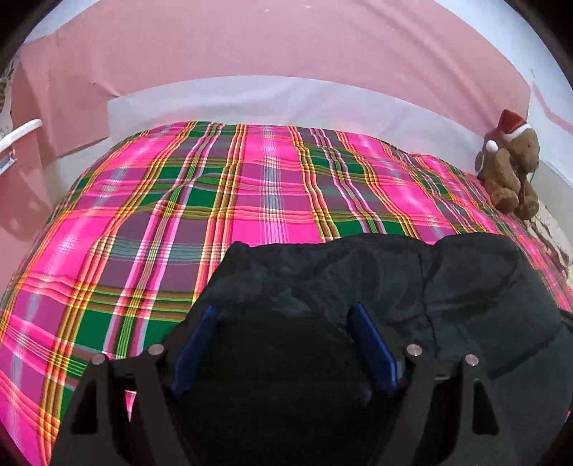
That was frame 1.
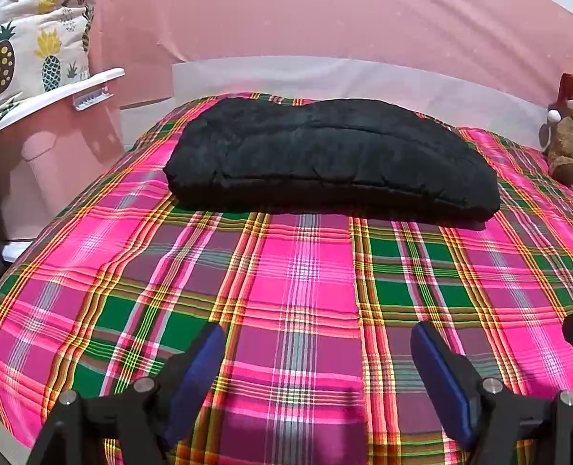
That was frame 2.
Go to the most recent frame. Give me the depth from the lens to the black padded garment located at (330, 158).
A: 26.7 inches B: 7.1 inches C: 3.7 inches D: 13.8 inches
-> D
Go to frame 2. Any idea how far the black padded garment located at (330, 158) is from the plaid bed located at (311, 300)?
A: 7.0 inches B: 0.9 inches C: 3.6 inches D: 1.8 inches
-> A
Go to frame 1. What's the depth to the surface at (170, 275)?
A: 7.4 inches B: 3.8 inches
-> A
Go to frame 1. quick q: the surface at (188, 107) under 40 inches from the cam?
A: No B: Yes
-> B
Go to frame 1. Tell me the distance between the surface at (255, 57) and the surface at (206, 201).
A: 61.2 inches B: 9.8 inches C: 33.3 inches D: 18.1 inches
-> D
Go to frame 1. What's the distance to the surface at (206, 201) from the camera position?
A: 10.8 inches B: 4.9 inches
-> A
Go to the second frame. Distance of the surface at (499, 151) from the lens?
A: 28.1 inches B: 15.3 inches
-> A
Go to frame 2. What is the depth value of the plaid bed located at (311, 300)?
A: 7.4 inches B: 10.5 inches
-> B
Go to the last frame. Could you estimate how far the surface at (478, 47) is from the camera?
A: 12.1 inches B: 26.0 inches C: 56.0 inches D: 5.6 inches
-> B
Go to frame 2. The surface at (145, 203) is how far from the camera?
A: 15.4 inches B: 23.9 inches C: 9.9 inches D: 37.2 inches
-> A
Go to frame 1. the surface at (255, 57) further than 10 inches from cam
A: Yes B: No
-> A
